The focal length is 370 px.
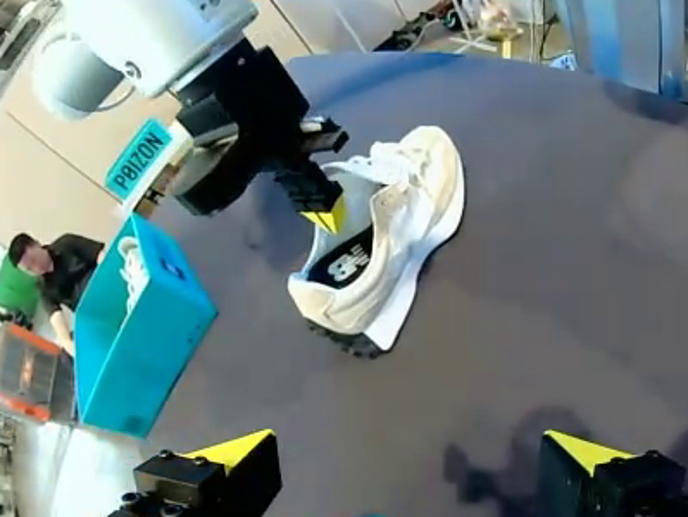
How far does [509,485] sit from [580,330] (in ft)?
0.510

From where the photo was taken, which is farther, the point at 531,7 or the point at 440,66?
the point at 531,7

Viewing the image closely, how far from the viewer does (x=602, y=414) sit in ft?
0.746

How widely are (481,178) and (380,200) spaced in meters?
0.170

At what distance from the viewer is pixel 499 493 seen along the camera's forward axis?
0.798 ft

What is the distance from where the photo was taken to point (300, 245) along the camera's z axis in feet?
1.774

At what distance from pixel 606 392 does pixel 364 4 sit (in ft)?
8.767

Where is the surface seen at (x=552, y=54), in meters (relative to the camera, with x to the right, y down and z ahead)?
(1.108, -1.224, 1.600)

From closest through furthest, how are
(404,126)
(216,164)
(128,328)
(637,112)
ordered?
1. (216,164)
2. (637,112)
3. (128,328)
4. (404,126)

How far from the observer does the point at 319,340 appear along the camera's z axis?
0.434m

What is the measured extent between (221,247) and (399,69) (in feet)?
1.619

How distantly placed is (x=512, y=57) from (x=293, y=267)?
199.8 centimetres

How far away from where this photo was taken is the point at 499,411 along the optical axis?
0.282m

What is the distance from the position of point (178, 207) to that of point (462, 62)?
2.560 feet

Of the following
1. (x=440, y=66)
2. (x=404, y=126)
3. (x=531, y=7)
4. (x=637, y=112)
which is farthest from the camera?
(x=531, y=7)

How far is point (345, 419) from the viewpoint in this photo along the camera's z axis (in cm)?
36.2

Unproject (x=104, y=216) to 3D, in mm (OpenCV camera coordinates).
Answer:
(-1622, -324, 2054)

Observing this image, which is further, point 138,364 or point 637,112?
point 138,364

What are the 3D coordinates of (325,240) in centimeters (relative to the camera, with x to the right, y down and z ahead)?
(-2.0, -1.9, 38.7)

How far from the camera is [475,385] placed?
306 mm

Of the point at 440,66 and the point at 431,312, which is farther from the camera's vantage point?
the point at 440,66

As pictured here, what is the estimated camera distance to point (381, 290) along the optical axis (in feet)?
1.131

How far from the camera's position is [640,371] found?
224mm
